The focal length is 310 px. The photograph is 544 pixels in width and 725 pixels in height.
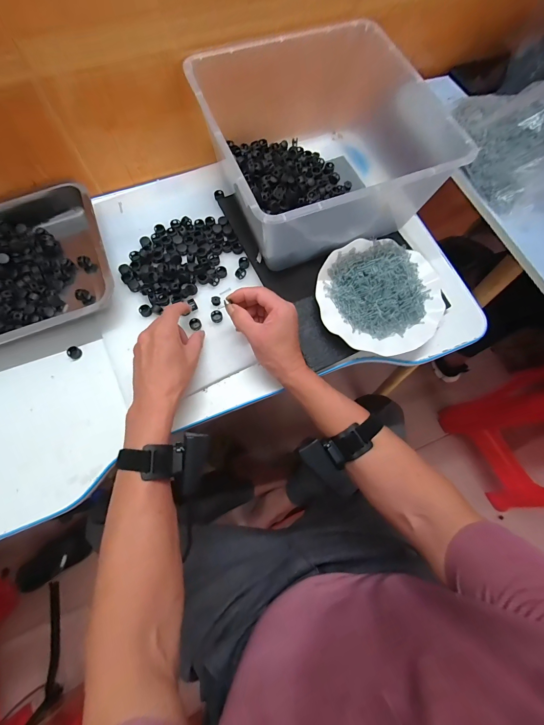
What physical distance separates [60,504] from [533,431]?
1.364 metres

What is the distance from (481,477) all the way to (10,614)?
1.466 meters

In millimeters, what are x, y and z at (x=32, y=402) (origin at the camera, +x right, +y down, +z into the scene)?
(-339, 56, 436)

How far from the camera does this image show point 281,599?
395 mm

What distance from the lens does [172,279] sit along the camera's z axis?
1.538ft

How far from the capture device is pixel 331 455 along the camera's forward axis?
0.391 meters

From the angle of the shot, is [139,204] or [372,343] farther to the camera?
[139,204]

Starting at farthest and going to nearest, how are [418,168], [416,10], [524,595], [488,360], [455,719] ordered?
[488,360]
[416,10]
[418,168]
[524,595]
[455,719]

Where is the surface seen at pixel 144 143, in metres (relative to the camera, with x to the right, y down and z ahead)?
(-0.218, -0.374, 0.525)

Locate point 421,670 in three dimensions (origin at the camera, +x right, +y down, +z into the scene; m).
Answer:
(0.116, 0.238, 0.237)

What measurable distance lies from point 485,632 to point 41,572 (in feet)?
3.927

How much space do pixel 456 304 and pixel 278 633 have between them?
1.659 ft

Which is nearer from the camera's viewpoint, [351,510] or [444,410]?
[351,510]

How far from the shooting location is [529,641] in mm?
216

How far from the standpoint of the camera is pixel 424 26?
23.47 inches

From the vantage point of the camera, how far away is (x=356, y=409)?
392mm

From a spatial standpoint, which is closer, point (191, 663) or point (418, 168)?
point (191, 663)

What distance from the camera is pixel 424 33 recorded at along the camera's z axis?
60.3cm

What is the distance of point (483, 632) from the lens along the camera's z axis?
0.786 feet

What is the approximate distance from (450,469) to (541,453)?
0.336 metres

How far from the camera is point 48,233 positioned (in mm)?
495

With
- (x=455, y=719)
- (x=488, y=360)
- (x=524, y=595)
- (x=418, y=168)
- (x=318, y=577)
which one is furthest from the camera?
(x=488, y=360)

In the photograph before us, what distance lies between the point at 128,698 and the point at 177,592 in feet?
0.262
